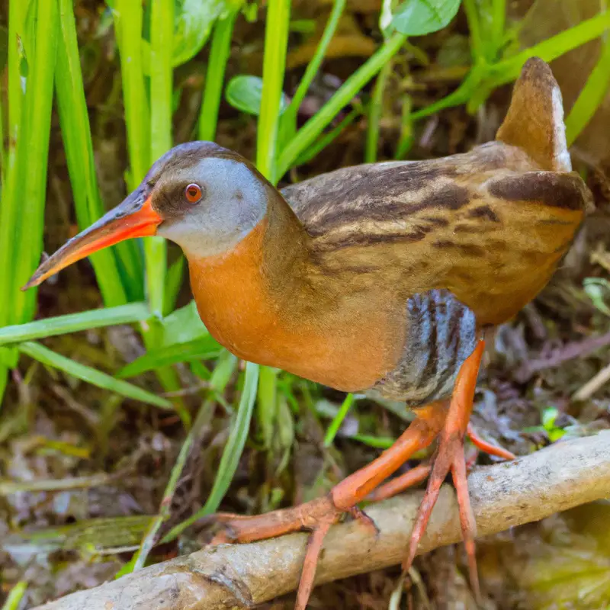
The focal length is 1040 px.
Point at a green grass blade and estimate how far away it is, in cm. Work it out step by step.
Location: (183, 455)
Edges: (134, 569), (230, 354)
Apparent span = sqrt((230 - 134)**2 + (569 - 354)**2) = 235 px
True span ~ 8.8 cm
Depth = focal length * true span / apparent span = 1040 * 8.8 / 235 = 38.9 cm
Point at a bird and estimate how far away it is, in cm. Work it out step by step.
Location: (370, 282)
Edges: (27, 286), (591, 206)
Apparent span = sqrt((591 - 27)**2 + (286 - 206)**2) = 570 px
True span ~ 17.7 cm
Depth = focal length * true span / apparent span = 1040 * 17.7 / 570 = 32.3 cm
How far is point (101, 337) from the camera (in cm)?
42.4
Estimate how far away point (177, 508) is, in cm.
38.7
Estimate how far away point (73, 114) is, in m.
0.352
